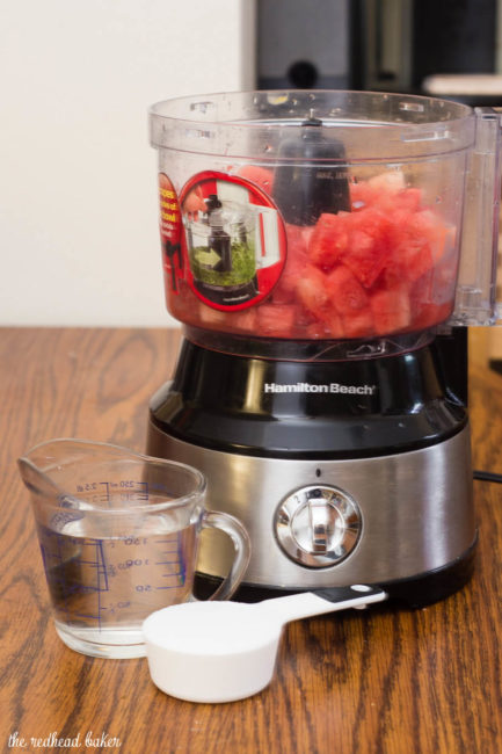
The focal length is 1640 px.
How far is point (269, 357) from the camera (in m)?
0.868
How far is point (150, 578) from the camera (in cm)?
82.3
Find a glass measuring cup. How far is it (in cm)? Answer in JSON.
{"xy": [118, 538], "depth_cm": 81.1}
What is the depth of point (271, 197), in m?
0.848
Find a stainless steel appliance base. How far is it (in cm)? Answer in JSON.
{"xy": [378, 490], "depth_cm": 86.0}
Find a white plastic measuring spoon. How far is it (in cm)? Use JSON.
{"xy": [233, 642], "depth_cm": 78.9}
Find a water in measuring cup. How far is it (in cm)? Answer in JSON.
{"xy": [114, 578], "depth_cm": 81.6}
